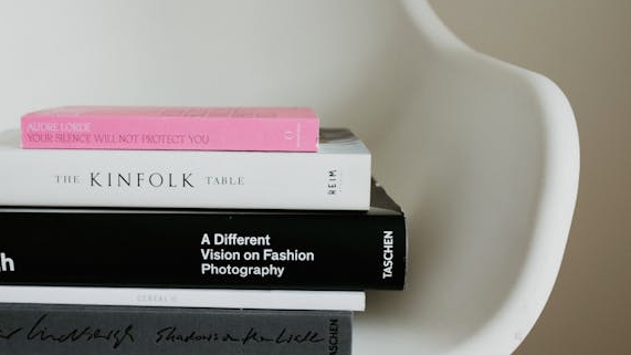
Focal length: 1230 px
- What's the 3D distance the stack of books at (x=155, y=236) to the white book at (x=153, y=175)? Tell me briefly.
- Roughly 4.1 centimeters in a straight line.
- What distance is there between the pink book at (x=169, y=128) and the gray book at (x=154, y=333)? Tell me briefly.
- Approximately 13.5 centimeters.
